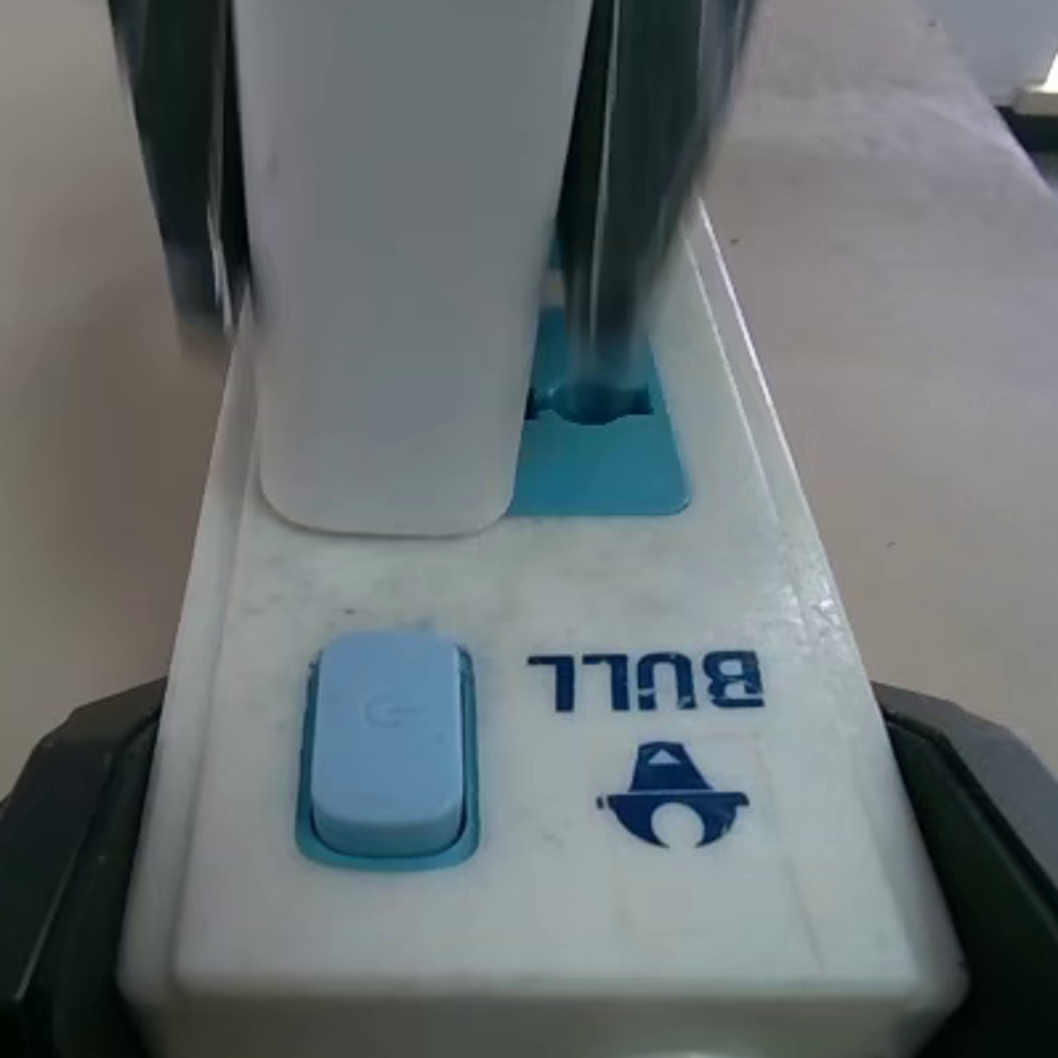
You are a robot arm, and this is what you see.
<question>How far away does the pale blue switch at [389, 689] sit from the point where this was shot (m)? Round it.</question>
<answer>approximately 0.08 m</answer>
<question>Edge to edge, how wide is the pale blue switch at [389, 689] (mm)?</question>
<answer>approximately 12 mm</answer>
